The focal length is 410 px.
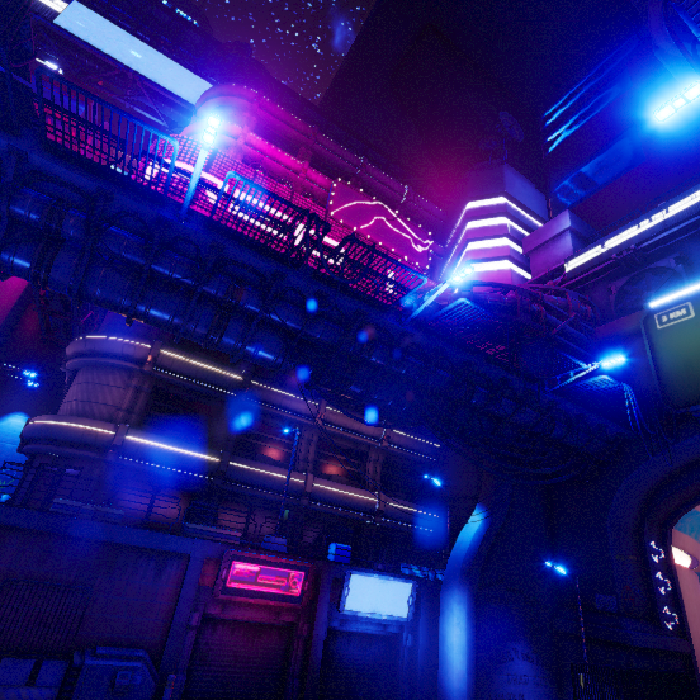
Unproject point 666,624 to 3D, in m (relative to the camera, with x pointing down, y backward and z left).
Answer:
(12.87, -19.47, -14.79)

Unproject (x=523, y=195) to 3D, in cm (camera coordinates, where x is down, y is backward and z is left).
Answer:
(-1449, -3877, -1616)

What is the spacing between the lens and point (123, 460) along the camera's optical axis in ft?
61.6

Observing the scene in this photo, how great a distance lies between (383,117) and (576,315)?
55.0 m

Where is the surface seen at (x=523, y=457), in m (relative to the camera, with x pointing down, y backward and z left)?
(4.79, -18.41, -7.70)

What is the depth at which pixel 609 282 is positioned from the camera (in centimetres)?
2792

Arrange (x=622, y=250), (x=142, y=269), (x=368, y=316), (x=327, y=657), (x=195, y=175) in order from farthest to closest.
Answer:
(x=622, y=250), (x=327, y=657), (x=368, y=316), (x=142, y=269), (x=195, y=175)

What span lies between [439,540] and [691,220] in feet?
76.9

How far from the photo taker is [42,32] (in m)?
32.3

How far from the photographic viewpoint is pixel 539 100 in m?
59.8

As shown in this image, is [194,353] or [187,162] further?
[187,162]

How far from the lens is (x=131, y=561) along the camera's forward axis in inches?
528

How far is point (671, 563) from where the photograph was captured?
2111cm

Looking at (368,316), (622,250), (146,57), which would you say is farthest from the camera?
(146,57)

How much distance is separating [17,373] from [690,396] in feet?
134

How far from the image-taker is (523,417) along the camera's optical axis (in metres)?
17.9

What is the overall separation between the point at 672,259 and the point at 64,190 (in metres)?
29.4

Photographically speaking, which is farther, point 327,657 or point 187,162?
point 187,162

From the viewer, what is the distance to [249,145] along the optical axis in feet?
99.5

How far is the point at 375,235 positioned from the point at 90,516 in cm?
2638

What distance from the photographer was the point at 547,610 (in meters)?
19.9

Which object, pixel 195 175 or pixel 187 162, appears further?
pixel 187 162

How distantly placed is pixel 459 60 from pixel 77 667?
6695 cm
